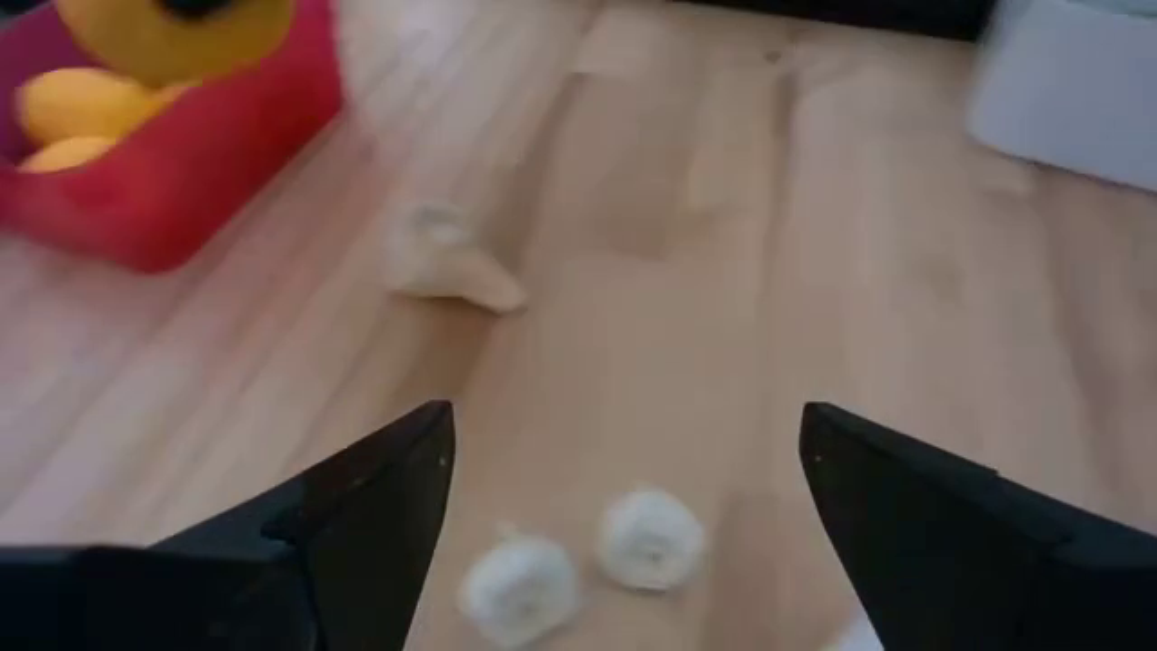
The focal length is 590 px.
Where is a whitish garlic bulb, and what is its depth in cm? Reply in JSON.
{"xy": [653, 539], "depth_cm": 19.6}
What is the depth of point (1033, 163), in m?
0.328
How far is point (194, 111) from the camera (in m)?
0.260
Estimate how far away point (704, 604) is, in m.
0.195
